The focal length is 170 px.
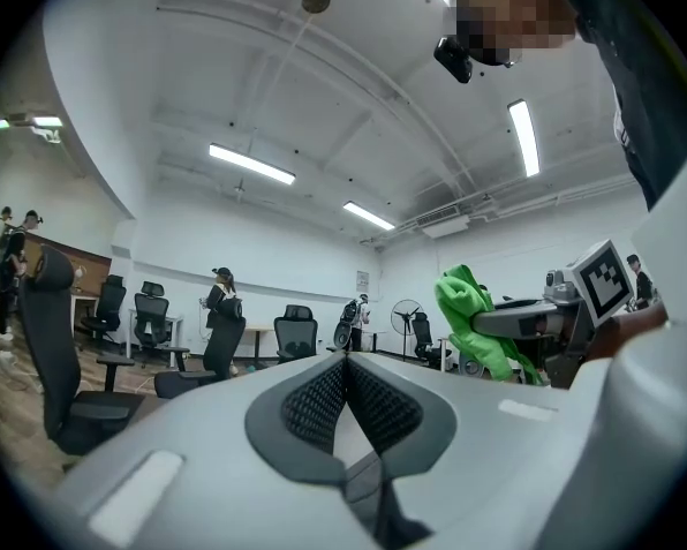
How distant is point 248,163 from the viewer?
5.636ft

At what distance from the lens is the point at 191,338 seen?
2.219 meters

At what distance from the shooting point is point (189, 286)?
2309 mm

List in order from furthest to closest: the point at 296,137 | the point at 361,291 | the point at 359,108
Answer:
the point at 361,291 > the point at 296,137 > the point at 359,108

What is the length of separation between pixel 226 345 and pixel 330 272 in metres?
2.908

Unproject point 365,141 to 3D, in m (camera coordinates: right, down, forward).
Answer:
(0.319, -1.880, 2.062)

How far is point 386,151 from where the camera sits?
221.3cm

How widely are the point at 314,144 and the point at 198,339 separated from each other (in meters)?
3.538

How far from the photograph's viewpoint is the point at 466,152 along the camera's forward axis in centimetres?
197.2

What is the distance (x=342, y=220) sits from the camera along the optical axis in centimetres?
383.3

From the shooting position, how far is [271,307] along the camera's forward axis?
311.5 centimetres

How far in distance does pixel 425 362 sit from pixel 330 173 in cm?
381.8

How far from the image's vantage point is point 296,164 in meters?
2.393

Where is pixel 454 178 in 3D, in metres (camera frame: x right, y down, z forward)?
(1.829, -1.580, 2.337)

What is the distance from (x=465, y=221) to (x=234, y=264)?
4.243 meters

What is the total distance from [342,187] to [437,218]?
6.044 ft

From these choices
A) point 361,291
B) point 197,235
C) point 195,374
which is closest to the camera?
point 195,374

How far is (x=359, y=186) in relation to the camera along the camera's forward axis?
9.541 ft

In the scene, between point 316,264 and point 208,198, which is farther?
point 316,264

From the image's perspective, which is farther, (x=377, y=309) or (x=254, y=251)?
(x=377, y=309)

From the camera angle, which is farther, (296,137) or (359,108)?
(296,137)

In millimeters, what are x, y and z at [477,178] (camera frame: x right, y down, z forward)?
(2367, -1689, 2359)

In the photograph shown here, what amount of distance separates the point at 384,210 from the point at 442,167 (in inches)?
59.52
